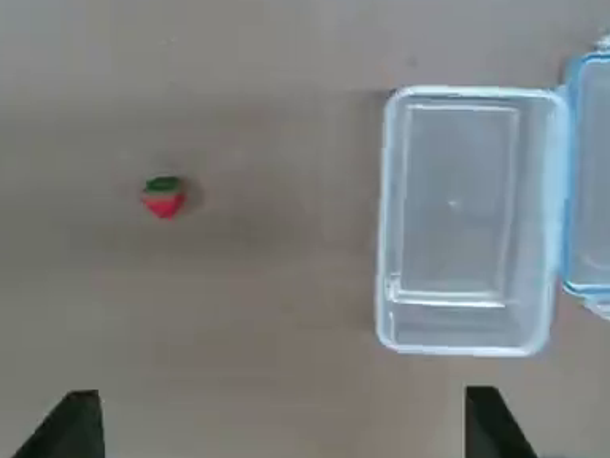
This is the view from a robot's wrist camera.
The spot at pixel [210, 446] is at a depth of 591 millimetres.
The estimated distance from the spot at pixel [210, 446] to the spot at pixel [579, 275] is 364 millimetres.
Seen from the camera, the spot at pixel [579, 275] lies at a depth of 511 millimetres.
